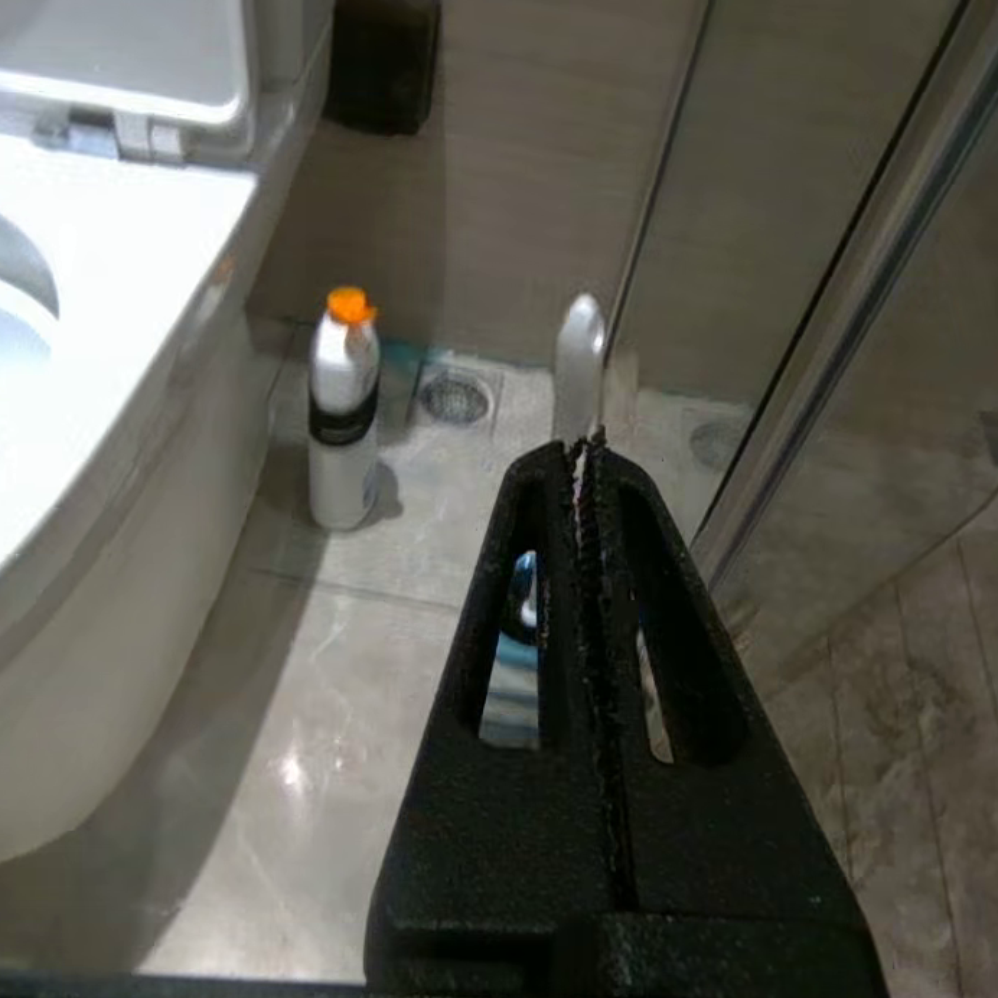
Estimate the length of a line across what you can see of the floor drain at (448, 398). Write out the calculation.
Actual size ≈ 8.2 cm
Edge pixels: (418, 398), (489, 398)
Size in the image = 489 − 418 = 71 px
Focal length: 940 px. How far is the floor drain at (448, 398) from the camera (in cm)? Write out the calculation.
Distance = focal length × actual size / size in the image = 940 × 8.2 / 71 = 108.6 cm
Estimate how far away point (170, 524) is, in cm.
75.2
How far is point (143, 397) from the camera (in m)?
0.50
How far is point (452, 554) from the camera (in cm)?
94.7
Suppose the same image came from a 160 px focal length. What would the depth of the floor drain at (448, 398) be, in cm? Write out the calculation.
Distance = focal length × actual size / size in the image = 160 × 8.2 / 71 = 18.5 cm
